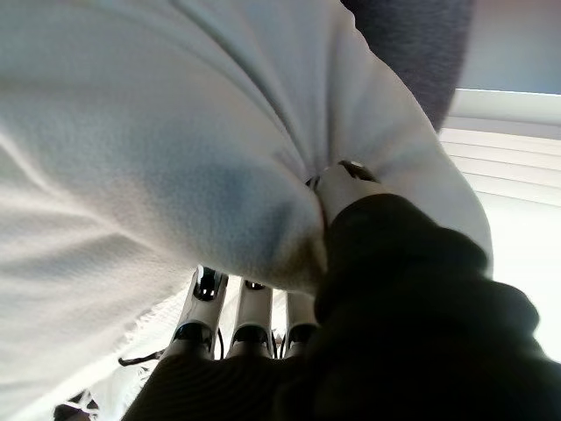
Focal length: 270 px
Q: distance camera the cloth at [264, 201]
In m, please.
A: about 0.081 metres
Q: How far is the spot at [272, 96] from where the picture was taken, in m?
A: about 0.107 metres
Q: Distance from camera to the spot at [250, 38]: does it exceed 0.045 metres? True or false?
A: true
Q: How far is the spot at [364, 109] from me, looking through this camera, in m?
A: about 0.121 metres
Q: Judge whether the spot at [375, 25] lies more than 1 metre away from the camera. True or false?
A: false
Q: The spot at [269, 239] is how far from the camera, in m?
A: about 0.081 metres
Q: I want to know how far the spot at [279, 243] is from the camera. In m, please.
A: about 0.082 metres
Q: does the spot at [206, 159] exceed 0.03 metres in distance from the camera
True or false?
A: true
